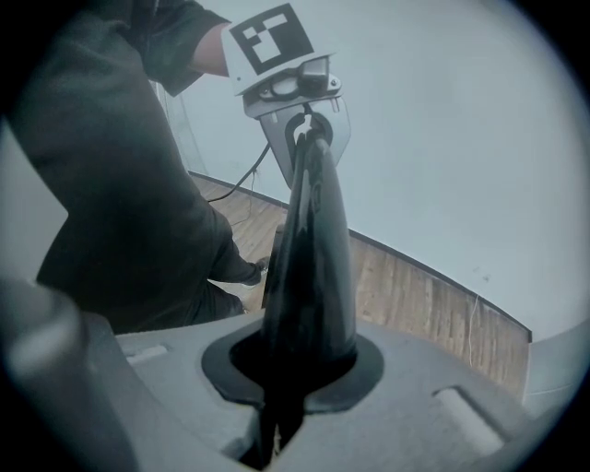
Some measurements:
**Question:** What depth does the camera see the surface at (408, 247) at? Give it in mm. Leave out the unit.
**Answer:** 987

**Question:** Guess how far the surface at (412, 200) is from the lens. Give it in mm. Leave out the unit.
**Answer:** 732

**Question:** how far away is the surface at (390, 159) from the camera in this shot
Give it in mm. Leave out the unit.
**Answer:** 651

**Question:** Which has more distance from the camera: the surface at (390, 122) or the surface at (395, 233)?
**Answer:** surface at (395, 233)

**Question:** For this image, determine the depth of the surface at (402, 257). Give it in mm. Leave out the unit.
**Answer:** 1085

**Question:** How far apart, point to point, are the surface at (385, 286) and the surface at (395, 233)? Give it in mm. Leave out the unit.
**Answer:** 430

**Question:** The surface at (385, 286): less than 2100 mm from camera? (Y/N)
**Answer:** Y

